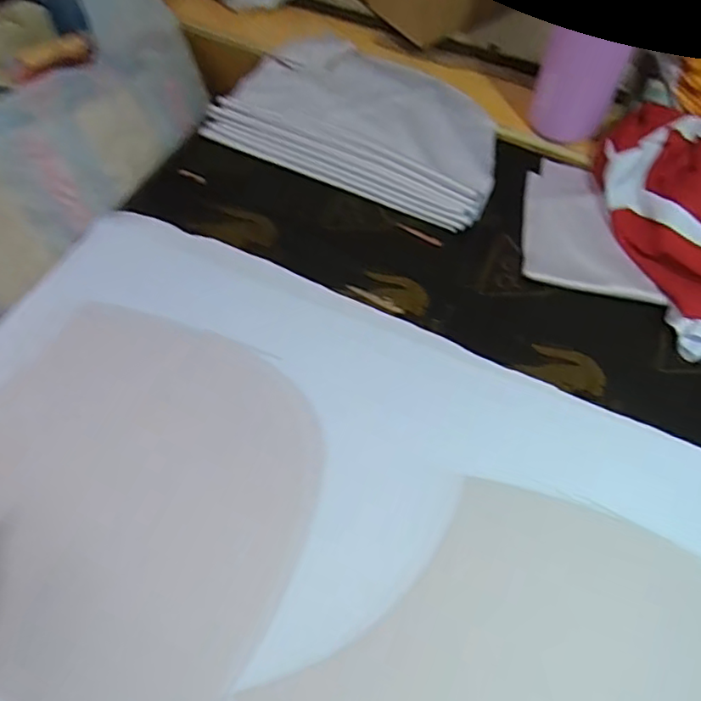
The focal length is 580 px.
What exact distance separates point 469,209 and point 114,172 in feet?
1.512

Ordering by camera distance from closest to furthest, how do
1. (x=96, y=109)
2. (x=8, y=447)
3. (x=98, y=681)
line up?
(x=98, y=681) < (x=8, y=447) < (x=96, y=109)

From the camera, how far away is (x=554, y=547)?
510 millimetres

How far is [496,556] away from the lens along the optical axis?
20.13 inches

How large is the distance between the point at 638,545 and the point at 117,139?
2.449 ft

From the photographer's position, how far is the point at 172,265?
67.1 cm

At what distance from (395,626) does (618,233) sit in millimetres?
480

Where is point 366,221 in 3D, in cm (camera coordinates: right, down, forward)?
(1.8, -15.2, 68.6)

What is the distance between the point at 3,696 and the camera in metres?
0.459

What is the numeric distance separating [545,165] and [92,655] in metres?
0.705

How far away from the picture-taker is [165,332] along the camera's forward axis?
60.6 centimetres

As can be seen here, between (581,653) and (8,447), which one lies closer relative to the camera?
(581,653)

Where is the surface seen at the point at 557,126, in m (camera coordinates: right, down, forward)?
(0.251, -0.271, 0.709)

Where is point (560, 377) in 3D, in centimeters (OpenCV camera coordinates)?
(21.3, 2.7, 59.3)

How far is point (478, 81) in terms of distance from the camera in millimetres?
792

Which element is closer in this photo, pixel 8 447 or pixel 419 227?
pixel 8 447

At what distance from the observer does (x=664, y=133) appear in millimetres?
668

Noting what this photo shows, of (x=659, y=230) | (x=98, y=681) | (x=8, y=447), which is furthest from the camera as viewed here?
(x=659, y=230)

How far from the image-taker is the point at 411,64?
810 millimetres

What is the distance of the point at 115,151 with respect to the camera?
757 millimetres

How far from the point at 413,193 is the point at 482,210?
84mm

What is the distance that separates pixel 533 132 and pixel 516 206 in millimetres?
121

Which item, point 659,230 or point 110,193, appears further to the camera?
point 110,193
